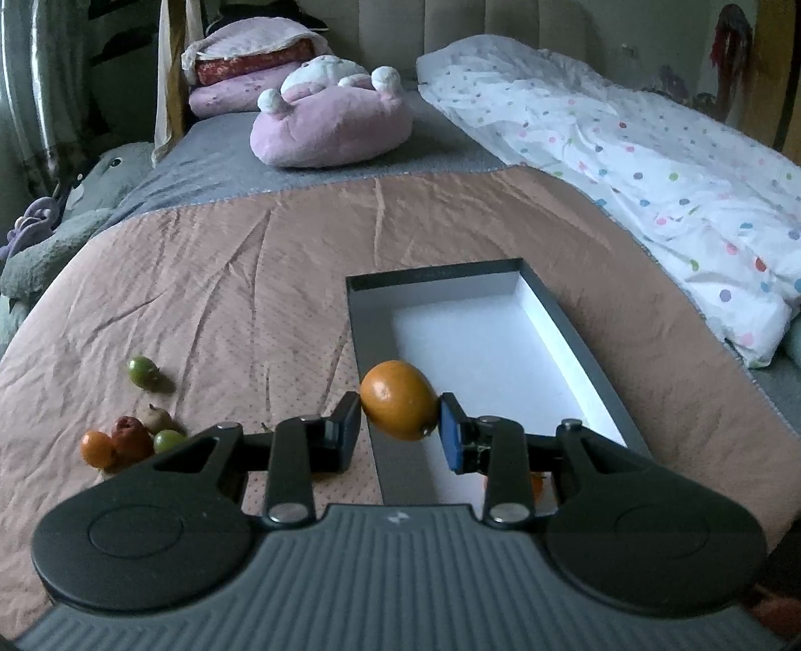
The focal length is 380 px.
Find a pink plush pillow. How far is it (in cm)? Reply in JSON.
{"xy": [340, 125], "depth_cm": 56.2}
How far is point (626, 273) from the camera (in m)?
0.42
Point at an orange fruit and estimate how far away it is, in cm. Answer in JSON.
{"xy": [399, 401], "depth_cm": 14.1}
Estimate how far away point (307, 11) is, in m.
1.30
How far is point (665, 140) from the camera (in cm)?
56.9
